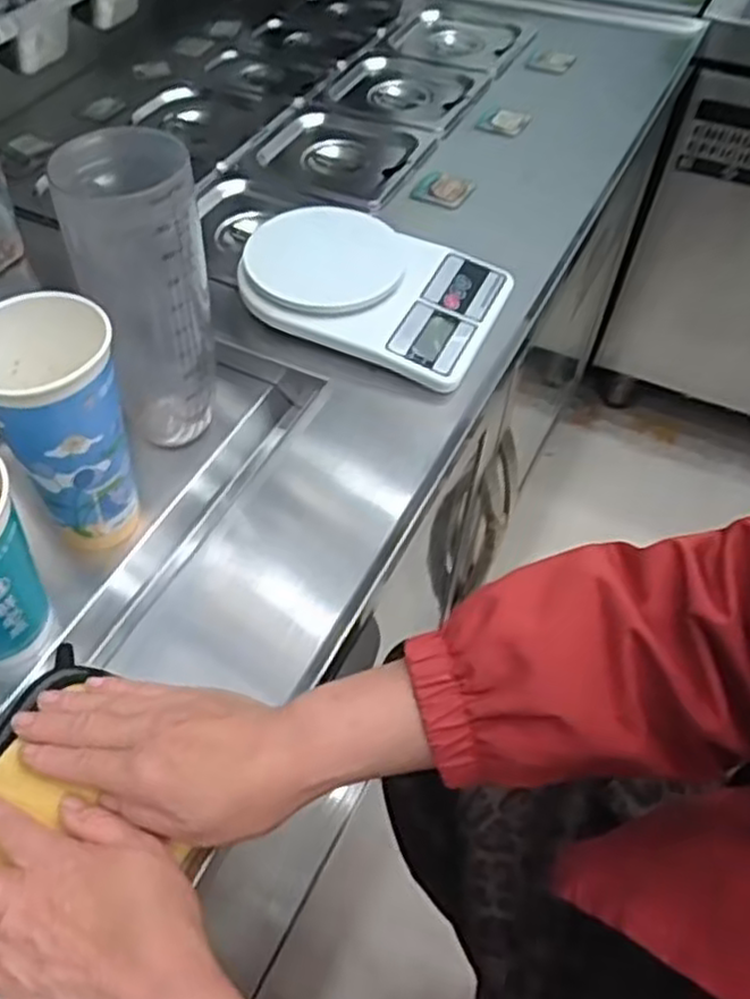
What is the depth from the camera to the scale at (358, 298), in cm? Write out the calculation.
Edges: (244, 244), (486, 337)
Actual size parallel to the image plane ≈ 21.9 cm
Apparent size = √((486 − 244)² + (337 − 244)²) = 259 px
Focal length ≈ 780 px
Depth = focal length × actual size ÷ apparent size = 780 × 21.9 ÷ 259 = 66.0 cm
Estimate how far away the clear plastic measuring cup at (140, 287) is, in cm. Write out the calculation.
Edges: (111, 128), (166, 448)
Actual size parallel to the image plane ≈ 23.2 cm
Apparent size = √((166 − 111)² + (448 − 128)²) = 325 px
Depth = focal length × actual size ÷ apparent size = 780 × 23.2 ÷ 325 = 55.7 cm
